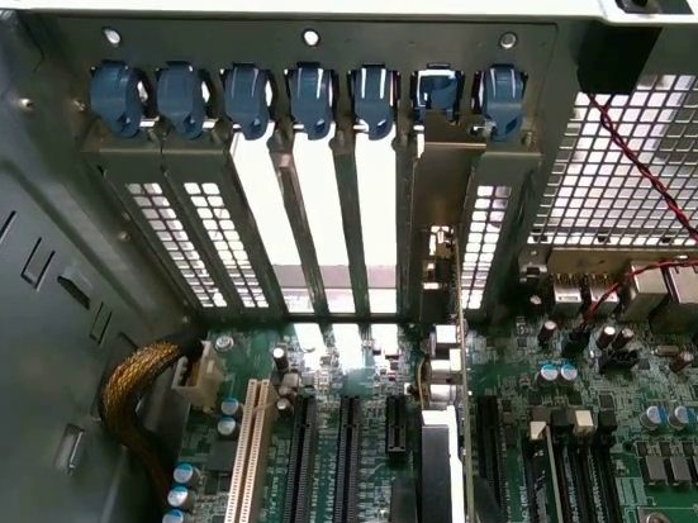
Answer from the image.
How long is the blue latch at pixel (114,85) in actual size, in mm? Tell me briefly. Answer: Estimated 21 millimeters.
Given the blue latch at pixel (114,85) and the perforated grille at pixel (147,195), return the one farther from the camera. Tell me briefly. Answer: The perforated grille, by depth.
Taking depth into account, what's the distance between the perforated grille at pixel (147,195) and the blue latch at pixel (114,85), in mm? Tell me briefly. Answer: About 38 millimeters.
